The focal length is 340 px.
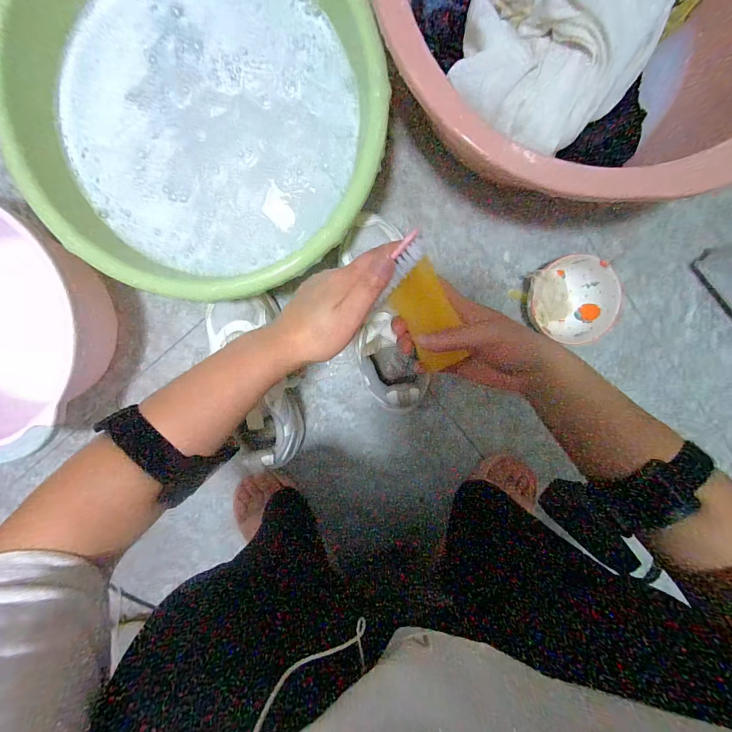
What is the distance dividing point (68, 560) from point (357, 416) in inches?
13.95

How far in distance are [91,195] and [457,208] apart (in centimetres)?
43.5

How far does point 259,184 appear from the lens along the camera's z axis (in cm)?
38.3

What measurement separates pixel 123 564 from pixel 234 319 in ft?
1.382

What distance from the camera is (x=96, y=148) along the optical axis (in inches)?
14.53

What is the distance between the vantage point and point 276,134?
373 mm

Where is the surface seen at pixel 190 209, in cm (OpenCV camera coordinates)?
(-19.8, -17.7, 38.6)

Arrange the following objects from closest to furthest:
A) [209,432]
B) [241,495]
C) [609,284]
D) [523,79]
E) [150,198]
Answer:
1. [209,432]
2. [523,79]
3. [150,198]
4. [609,284]
5. [241,495]

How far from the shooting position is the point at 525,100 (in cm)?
34.9

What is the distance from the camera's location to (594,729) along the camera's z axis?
155 mm

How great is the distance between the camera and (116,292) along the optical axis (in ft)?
1.511

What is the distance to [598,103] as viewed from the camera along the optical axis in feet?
1.143

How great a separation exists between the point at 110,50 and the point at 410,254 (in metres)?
0.398

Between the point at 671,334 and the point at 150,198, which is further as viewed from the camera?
the point at 671,334

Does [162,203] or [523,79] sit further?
[162,203]

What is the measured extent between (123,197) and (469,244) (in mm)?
420

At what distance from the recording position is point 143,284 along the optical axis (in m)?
0.352

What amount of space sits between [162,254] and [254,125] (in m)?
0.174

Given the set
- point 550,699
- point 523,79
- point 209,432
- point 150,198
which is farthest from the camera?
point 150,198

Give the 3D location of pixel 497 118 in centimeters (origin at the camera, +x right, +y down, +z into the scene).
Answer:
(14.0, -26.2, 36.2)

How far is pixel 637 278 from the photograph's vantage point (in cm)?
48.6

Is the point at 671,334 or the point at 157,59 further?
the point at 671,334

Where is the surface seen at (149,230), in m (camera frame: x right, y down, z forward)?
(-0.242, -0.152, 0.382)
